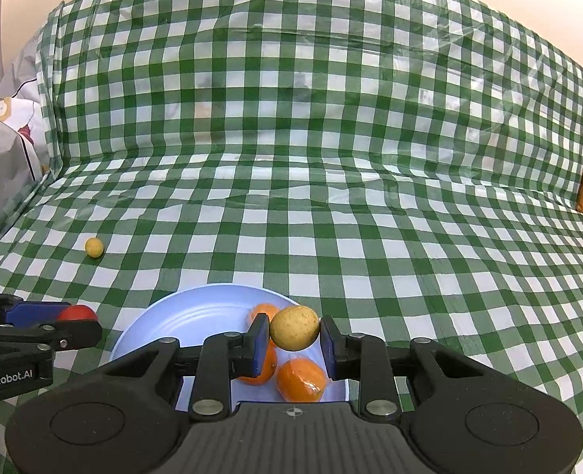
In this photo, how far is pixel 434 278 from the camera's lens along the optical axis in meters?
0.34

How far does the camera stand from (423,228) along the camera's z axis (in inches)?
16.17

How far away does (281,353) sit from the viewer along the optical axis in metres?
0.25

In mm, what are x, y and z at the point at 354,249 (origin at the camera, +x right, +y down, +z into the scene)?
(79, 16, 365)

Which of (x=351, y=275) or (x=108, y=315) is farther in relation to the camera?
(x=351, y=275)

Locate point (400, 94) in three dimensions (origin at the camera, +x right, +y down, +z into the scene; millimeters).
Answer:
(206, -277, 493)

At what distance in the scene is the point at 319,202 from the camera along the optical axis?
0.44 metres

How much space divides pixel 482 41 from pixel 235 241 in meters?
0.65

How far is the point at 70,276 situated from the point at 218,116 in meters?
0.38

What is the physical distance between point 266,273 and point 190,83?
39.5 centimetres

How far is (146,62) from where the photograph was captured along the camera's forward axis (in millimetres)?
436

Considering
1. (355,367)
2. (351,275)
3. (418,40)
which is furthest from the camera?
(418,40)

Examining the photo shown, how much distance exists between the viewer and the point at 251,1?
1.336 feet

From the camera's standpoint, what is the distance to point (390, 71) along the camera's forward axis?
47.4cm

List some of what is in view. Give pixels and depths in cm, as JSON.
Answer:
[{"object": "oranges", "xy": [301, 380], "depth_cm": 20.2}, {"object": "plate", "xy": [203, 308], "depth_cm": 27.4}, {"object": "yellow fruit", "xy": [294, 328], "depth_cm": 13.2}]

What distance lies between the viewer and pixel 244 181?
469 millimetres

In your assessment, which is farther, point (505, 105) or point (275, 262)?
point (505, 105)

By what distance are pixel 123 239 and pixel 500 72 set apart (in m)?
0.79
